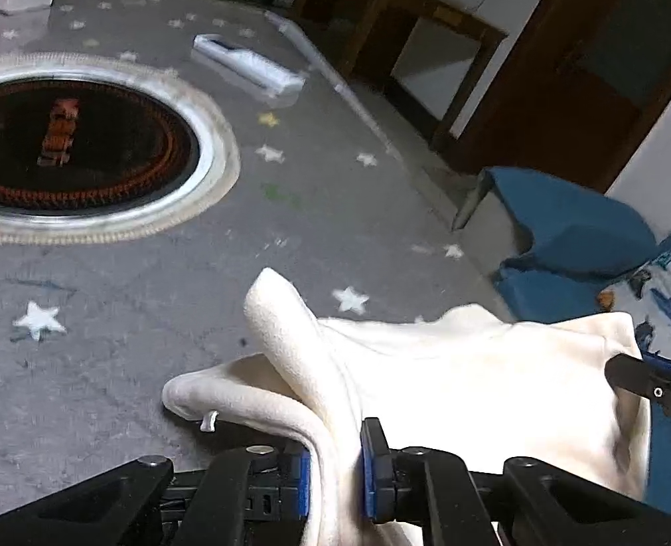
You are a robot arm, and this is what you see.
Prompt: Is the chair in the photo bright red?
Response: No, the chair is blue.

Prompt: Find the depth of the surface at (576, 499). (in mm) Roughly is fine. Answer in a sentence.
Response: Seen from the camera, the surface at (576, 499) lies at a depth of 77 millimetres.

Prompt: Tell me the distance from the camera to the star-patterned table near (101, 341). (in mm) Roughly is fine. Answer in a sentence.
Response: The star-patterned table near (101, 341) lies at roughly 221 millimetres from the camera.

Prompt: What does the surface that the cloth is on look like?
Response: It is a grey surface with a pattern of pale stars.

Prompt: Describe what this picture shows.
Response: Black gripper jaws hold a cream-coloured cloth over a grey star-patterned surface with a round dark panel in it, with a blue chair and a wooden door in the background.

